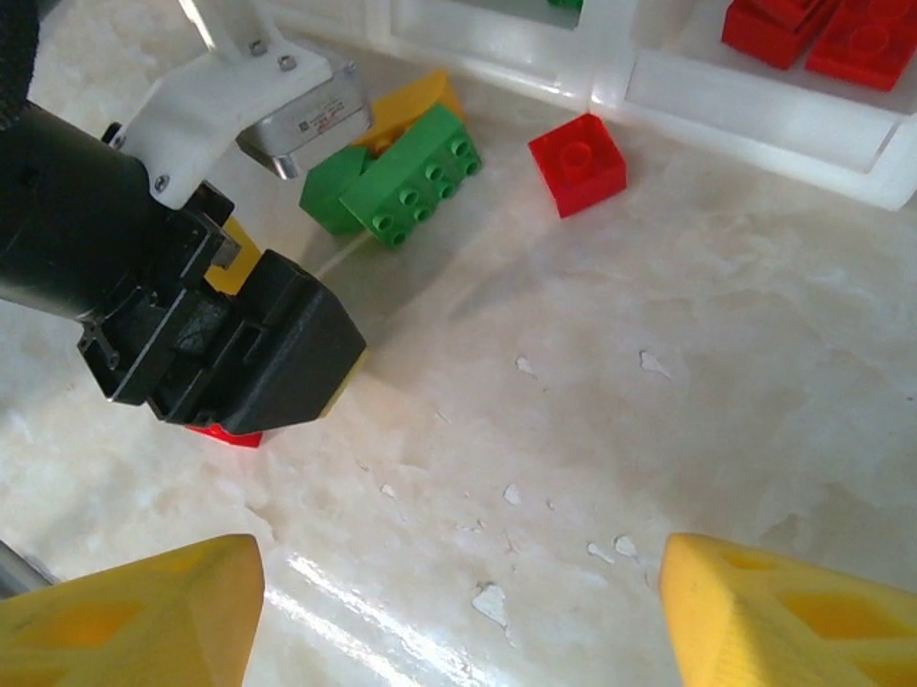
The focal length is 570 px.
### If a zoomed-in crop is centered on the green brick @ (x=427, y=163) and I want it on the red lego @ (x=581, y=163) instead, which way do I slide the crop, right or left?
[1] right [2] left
1

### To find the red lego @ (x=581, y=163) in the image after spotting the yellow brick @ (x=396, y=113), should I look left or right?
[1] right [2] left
1

